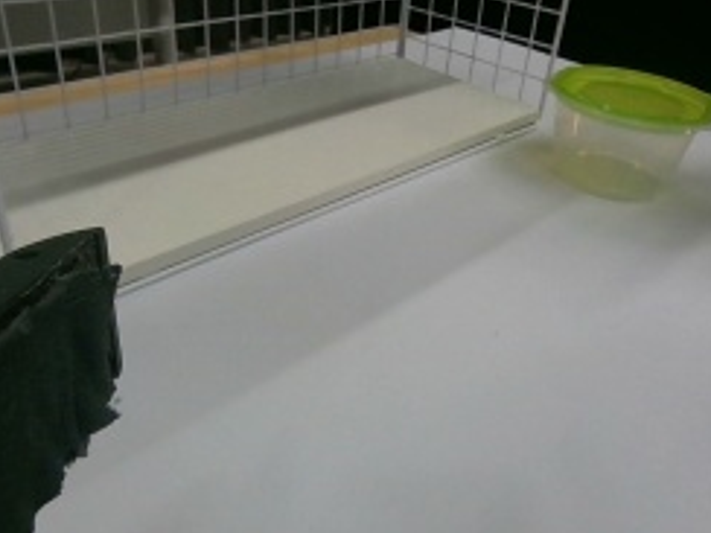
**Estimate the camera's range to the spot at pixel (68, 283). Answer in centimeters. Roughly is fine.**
It's roughly 7 cm from the lens.

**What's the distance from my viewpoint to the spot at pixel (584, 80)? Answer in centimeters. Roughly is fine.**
That's 42 cm.

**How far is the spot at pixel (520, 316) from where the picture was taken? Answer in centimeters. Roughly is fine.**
About 30 cm.

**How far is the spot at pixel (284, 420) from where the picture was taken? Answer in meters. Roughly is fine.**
0.24 m.

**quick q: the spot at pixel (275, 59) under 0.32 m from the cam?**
no

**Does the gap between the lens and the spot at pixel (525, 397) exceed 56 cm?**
no

